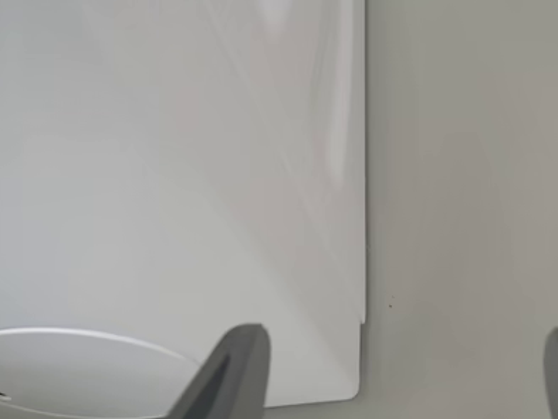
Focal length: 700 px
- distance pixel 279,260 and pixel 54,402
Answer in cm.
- Around 15.4 centimeters, point to point.
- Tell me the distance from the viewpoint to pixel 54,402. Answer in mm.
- Its depth is about 332 millimeters.
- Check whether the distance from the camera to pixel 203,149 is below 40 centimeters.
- Yep
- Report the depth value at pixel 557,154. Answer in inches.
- The depth is 15.1 inches.
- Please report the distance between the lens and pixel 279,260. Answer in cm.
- Roughly 24.1 centimeters from the viewpoint.
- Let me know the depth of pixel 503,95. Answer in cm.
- Looks like 42.1 centimeters.
